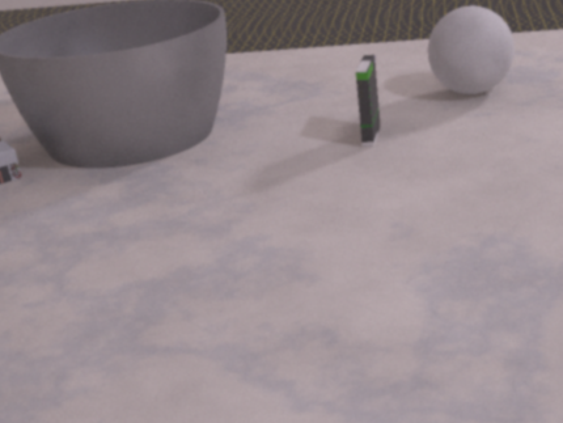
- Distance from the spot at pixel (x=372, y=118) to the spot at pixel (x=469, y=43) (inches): 4.2
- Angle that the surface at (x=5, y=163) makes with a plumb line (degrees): 0
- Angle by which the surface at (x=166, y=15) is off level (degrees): 85
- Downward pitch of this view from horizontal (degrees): 23
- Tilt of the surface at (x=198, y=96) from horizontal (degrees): 75
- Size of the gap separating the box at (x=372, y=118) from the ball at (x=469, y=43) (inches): 2.6
